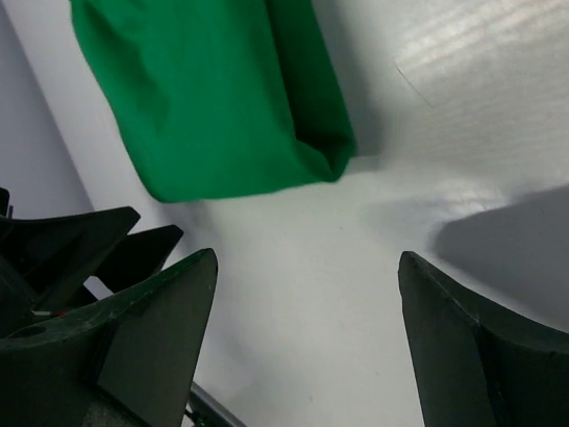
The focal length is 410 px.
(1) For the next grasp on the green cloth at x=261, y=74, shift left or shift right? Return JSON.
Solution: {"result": "left"}
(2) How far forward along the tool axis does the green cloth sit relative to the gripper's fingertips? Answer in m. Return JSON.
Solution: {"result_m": 0.059}
